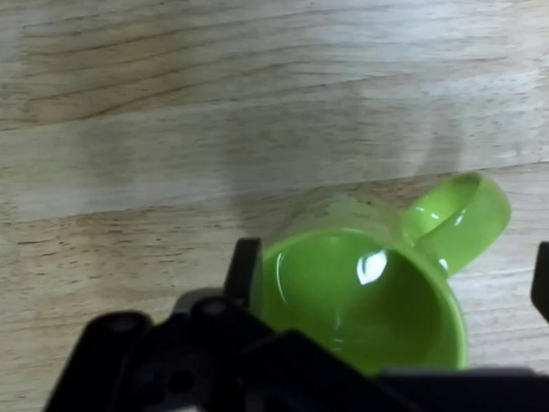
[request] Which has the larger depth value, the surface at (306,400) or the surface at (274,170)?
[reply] the surface at (274,170)
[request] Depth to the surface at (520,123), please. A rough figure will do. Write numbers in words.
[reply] twenty-four centimetres
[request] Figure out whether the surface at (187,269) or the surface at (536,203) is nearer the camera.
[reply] the surface at (536,203)
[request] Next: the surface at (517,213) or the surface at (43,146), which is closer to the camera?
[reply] the surface at (517,213)
